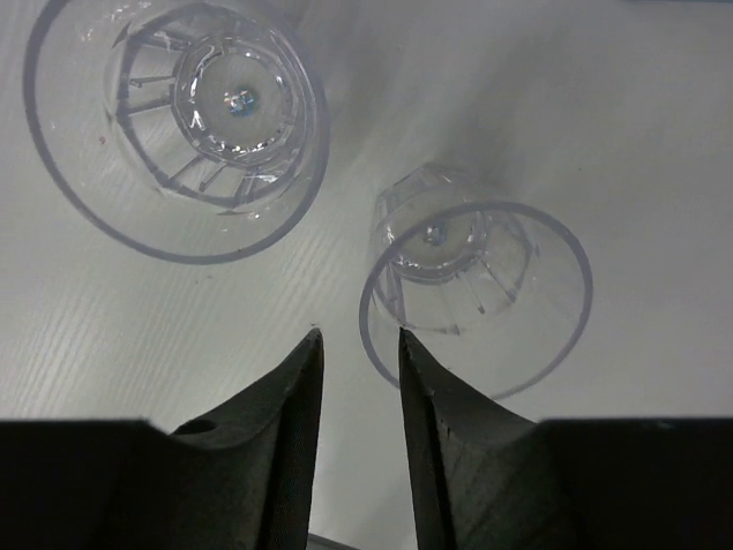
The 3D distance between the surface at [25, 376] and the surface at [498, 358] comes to 0.286 meters.
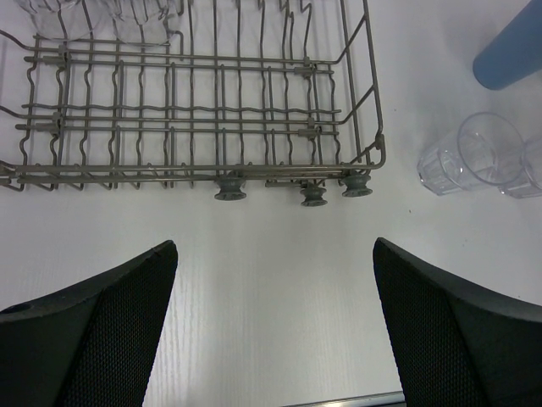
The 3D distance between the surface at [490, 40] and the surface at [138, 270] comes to 0.590 meters.
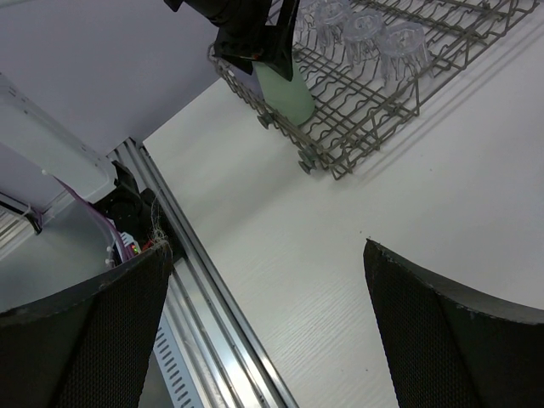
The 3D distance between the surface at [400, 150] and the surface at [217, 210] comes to 0.323 meters.
